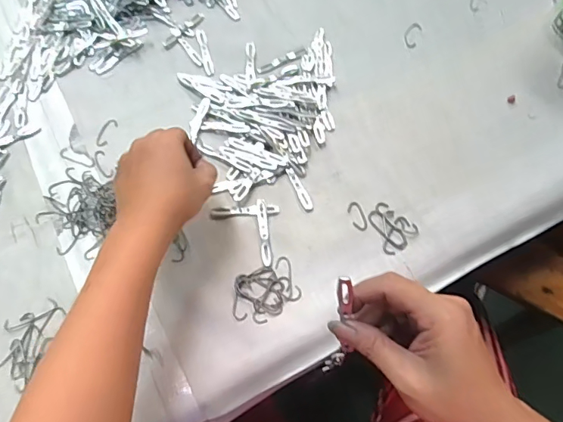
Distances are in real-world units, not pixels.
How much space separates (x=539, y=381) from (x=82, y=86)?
143.6 centimetres

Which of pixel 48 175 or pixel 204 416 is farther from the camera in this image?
pixel 48 175

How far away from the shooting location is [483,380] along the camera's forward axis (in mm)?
278

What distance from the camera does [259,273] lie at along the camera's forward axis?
0.451 meters

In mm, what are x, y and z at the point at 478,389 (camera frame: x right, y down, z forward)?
(113, 103, 277)

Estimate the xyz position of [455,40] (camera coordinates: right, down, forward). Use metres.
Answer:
(0.215, -0.211, 0.591)

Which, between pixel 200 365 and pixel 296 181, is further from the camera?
pixel 296 181

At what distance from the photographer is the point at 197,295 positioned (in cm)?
43.8

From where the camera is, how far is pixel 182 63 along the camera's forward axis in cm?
55.8

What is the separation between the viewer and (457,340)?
0.907 ft

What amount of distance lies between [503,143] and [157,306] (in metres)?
0.413

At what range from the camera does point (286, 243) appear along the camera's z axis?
465mm

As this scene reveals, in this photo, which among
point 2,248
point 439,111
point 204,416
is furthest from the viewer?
point 439,111

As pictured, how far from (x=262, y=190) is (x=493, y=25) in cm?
37.2

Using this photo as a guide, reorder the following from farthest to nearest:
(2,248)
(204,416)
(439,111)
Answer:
(439,111)
(2,248)
(204,416)

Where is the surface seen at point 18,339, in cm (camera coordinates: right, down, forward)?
(-24.6, 12.0, 41.5)

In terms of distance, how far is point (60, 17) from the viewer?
576 mm

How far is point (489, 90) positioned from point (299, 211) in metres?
0.279

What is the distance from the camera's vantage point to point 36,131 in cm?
51.2

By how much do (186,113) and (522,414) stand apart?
418mm

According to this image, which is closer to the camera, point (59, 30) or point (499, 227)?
point (499, 227)

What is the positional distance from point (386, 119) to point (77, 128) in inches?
13.85

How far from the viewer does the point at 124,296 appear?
326mm
